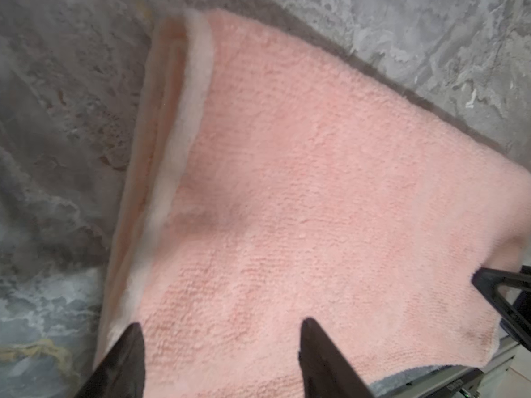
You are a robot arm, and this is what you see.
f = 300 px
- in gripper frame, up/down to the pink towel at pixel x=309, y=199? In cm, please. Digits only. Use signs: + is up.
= 1.5
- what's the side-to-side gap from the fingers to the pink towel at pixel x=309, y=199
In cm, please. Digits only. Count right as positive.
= 4.0
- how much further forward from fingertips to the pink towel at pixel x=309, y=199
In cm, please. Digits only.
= 5.1
